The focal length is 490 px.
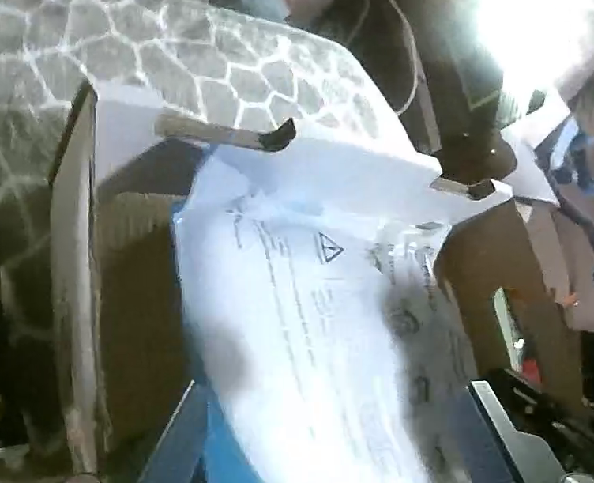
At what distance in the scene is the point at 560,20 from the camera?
0.854m

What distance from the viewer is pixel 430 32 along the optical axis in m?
0.580

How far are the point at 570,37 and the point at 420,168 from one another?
971 mm

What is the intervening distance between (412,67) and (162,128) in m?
0.453

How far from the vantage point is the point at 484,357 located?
29.2cm

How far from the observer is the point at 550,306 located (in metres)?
0.263

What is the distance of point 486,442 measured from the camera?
0.298 feet

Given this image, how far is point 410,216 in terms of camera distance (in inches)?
10.64

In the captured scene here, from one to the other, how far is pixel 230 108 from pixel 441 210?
0.132 metres

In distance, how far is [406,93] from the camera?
1.802 ft

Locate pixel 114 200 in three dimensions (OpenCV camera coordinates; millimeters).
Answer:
(-71, -16, 181)

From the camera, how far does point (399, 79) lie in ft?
1.885

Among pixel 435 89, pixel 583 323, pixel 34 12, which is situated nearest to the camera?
pixel 34 12

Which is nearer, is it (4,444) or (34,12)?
(4,444)

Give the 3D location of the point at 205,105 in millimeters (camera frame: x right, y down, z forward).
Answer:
(-49, -72, 250)

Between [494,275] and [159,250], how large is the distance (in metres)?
0.209

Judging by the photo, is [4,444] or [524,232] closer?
[4,444]

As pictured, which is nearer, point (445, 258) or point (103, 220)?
point (103, 220)

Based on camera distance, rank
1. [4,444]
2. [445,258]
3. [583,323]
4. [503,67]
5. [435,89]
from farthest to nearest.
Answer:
[583,323] → [435,89] → [503,67] → [445,258] → [4,444]

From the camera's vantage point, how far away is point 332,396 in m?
0.182

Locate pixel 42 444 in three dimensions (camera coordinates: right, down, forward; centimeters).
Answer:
(-8.8, 6.7, 14.0)

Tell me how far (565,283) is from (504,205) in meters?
0.804

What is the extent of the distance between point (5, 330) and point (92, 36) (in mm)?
161
